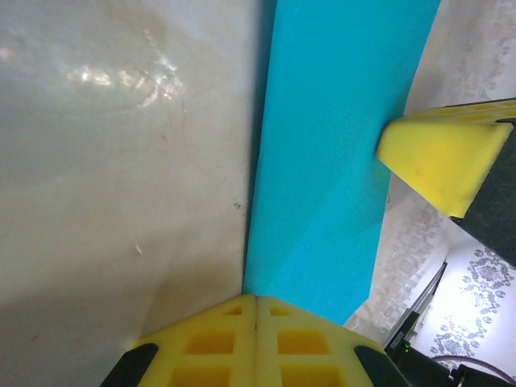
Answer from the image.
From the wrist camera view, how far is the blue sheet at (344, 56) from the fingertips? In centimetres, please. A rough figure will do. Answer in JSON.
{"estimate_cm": 8}
